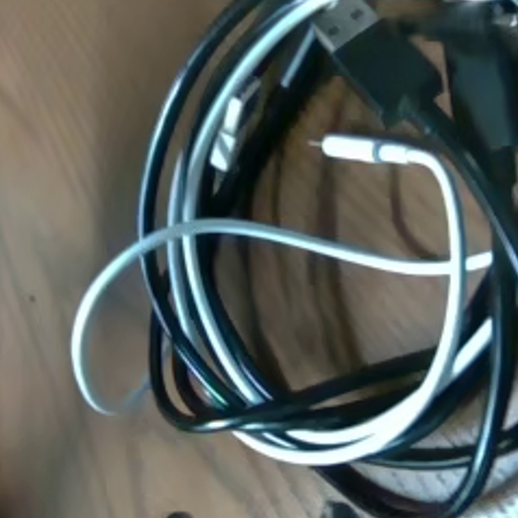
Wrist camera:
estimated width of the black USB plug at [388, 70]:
1.3 cm
